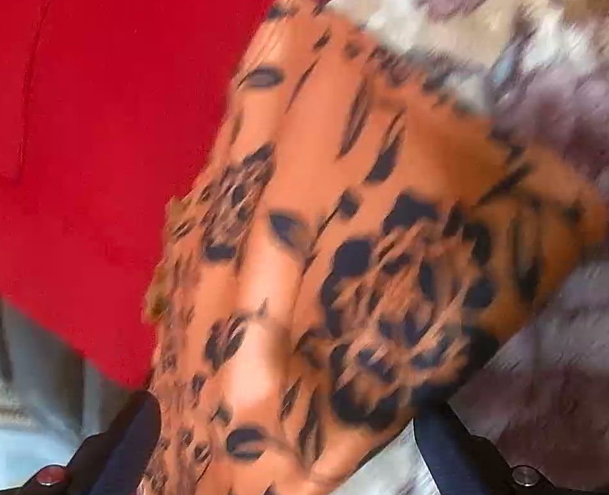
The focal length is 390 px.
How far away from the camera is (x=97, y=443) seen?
0.078 m

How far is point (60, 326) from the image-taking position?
574 mm

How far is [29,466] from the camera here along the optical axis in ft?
2.568

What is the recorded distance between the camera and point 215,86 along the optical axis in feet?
1.253

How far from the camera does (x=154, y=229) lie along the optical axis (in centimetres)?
47.8

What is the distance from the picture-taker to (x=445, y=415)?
98 mm

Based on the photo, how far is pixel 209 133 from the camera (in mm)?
407

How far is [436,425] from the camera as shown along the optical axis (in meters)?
0.096

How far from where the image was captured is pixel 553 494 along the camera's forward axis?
2.36 inches
